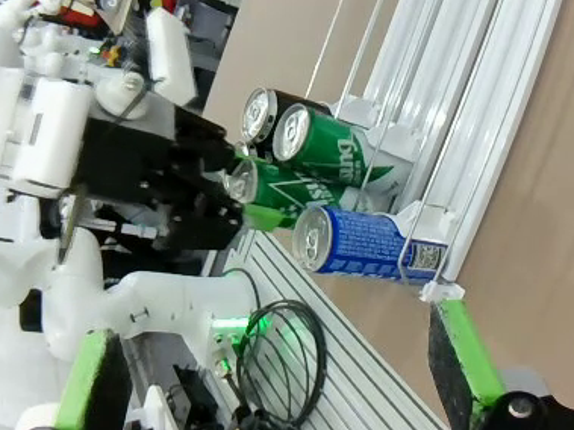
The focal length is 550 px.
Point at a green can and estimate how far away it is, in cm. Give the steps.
Position in the image: (317, 144)
Endpoints: (332, 179), (351, 126)
Size in the image = √((351 - 332)² + (179 - 126)²) = 56 px
Physical size ≈ 5.1 cm
Distance = focal length × physical size / size in the image = 550 × 5.1 / 56 = 50.1 cm
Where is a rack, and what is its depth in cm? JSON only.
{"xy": [441, 103], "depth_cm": 52.3}
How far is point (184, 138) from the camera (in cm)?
44.3
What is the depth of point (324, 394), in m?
0.83
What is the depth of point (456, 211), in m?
0.48
